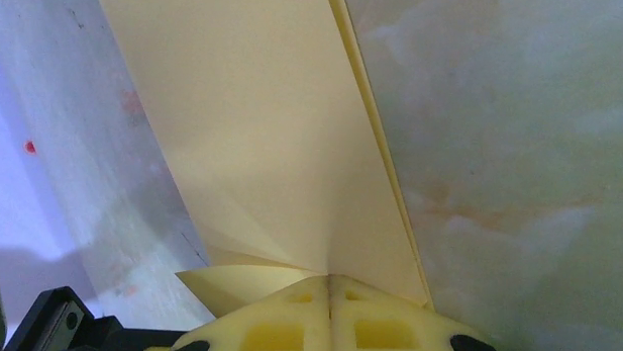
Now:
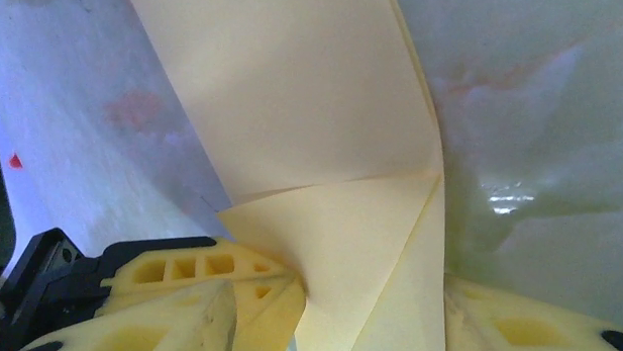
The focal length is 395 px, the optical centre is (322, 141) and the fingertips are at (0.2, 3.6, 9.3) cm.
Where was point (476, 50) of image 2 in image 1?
[460, 175]
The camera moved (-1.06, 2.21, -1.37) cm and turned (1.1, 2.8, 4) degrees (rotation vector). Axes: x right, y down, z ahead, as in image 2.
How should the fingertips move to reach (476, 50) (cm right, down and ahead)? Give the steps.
In image 1: (460, 175)
Lens distortion: small
Corrected for the turn = (460, 175) rotated by (-1.1, -2.8, -4) degrees = (441, 173)
Parallax in y = 173 - 50 = 123 px
Pixels from centre = 173 - 141 = 32 px
Depth = (focal length · move down - pixels from centre · move ahead) / parallax = (395 · 2.21 - 32 · (-1.37)) / 123 = (872.95 - (-43.84)) / 123 = 916.79 / 123 = 7.5 cm
Right of the camera = (x - centre x) · depth / focal length = (476 - 322) · 7.5 / 395 = 2.9 cm
Down from the camera = (y - centre y) · depth / focal length = (50 - 141) · 7.5 / 395 = -1.7 cm
From the fingertips = (right, down, depth) - fingertips = (2.9, -1.7, 7.5) - (0.2, 3.6, 9.3) = (2.7, -5.3, -1.8) cm
Would closing now pinch that exact spot? no
